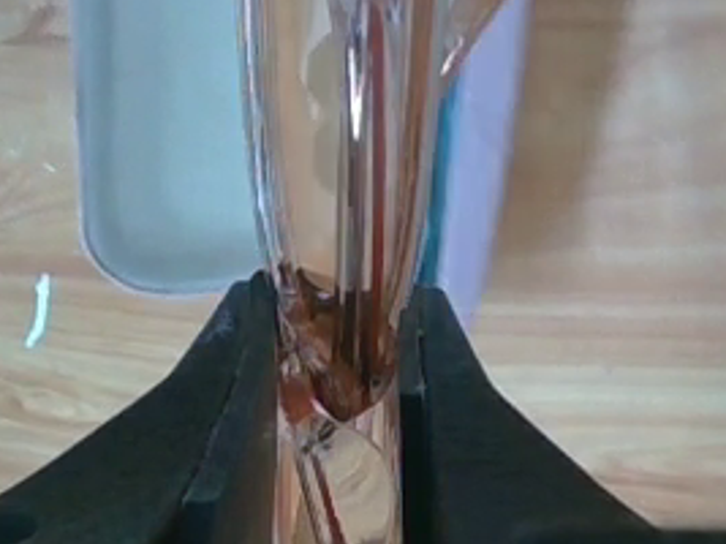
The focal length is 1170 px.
Input: Depth check: which is nearer the camera, the spot at pixel column 286, row 306 or the spot at pixel column 69, row 314?
1) the spot at pixel column 286, row 306
2) the spot at pixel column 69, row 314
Output: 1
Input: Depth check: which is nearer the camera, the sunglasses located at column 357, row 55 or the spot at pixel column 39, row 316?
1) the sunglasses located at column 357, row 55
2) the spot at pixel column 39, row 316
Output: 1
Input: Depth check: which is nearer the camera, the spot at pixel column 610, row 39 or the spot at pixel column 523, row 458?
1) the spot at pixel column 523, row 458
2) the spot at pixel column 610, row 39
Output: 1
Input: Depth check: which is nearer the camera, the spot at pixel column 458, row 390 or the spot at pixel column 338, row 420?
1) the spot at pixel column 338, row 420
2) the spot at pixel column 458, row 390
Output: 2
Input: Length of the straight line joining the sunglasses located at column 357, row 55 and the spot at pixel column 39, row 316?
1) 0.434 m
2) 0.671 m
3) 1.038 m
4) 0.280 m
Output: 4
